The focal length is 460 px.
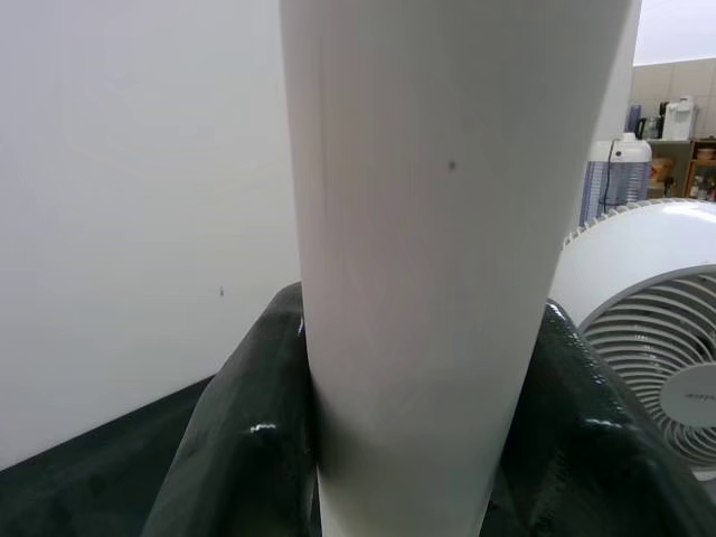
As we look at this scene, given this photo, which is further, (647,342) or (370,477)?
(647,342)

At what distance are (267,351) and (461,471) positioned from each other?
0.033 meters

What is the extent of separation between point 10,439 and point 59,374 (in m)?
0.069

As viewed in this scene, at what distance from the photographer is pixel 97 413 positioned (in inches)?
18.92

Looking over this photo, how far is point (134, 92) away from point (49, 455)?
37.4 centimetres

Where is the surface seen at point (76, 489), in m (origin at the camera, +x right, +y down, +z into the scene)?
(-0.265, 0.209, 0.421)

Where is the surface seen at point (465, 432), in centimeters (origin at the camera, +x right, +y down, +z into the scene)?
(1.4, 2.3, 6.2)

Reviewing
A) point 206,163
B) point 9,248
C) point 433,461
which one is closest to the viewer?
point 433,461

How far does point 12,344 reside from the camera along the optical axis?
1.374ft

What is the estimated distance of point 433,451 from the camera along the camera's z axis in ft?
0.206

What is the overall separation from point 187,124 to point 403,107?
0.495 m

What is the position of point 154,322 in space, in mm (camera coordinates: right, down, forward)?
(-231, 64, 508)

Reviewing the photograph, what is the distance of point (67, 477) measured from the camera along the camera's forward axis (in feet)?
1.428

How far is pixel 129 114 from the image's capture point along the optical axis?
45.1 cm

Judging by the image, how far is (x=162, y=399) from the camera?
1.728ft

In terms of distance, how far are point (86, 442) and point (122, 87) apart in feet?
1.196

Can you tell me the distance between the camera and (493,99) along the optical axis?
54mm

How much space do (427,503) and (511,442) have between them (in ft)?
0.052

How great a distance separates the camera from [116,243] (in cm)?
46.6

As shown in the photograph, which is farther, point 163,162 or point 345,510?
point 163,162

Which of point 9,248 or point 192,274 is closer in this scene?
point 9,248

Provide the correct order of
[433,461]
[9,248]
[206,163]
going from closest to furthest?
[433,461], [9,248], [206,163]

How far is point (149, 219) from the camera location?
0.485 metres
